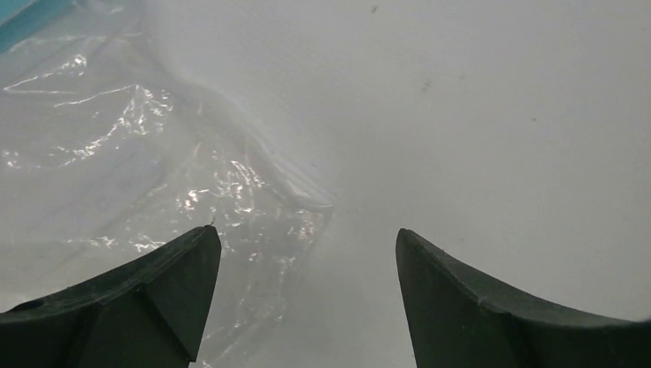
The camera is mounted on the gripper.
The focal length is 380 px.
If I'm looking through this camera, how far away is the surface at (201, 359)?
approximately 25.7 centimetres

Please report the distance between the lens and the surface at (263, 128).
approximately 27.8 centimetres

How far back from the lens is the surface at (601, 28)?
approximately 35.8 centimetres

Compute the depth of the surface at (84, 299) in camera coordinates.
approximately 7.7 centimetres

quick check: the surface at (201, 237) or the surface at (333, 92) closer to cam?
the surface at (201, 237)

